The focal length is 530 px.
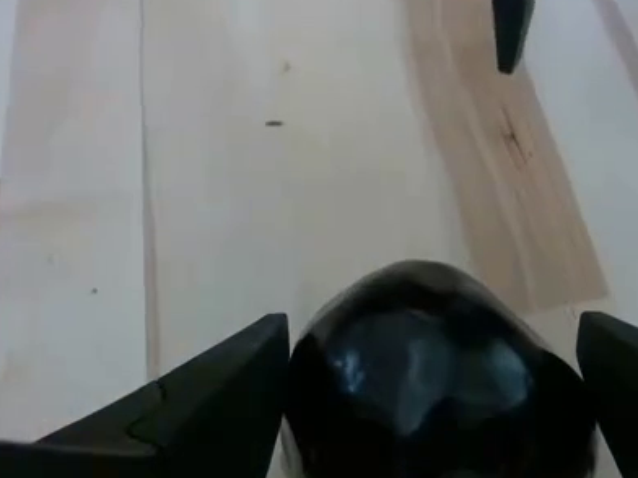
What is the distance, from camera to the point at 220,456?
7.6cm

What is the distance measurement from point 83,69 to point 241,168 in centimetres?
7.0

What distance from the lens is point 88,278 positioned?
6.33 inches

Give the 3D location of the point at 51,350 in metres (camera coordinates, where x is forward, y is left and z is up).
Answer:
(0.154, 0.073, -0.031)

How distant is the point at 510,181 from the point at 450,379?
93 millimetres

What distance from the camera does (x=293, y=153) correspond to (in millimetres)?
171

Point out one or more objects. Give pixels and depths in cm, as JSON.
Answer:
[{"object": "dark round aubergine", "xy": [428, 397], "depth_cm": 8.6}]

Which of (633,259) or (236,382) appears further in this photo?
(633,259)

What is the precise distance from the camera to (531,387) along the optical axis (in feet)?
0.289

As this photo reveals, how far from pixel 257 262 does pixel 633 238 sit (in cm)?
11.3

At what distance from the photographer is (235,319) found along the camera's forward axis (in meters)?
0.152

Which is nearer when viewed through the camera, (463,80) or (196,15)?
(463,80)

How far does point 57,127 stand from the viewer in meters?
0.183

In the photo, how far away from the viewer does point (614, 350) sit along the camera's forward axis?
0.086 metres

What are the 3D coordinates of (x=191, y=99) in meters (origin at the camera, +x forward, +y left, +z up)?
(0.183, 0.042, 0.046)

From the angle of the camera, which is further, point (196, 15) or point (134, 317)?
point (196, 15)

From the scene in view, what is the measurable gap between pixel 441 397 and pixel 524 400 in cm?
1.5

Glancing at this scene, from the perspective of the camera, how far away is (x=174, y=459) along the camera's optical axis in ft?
0.210
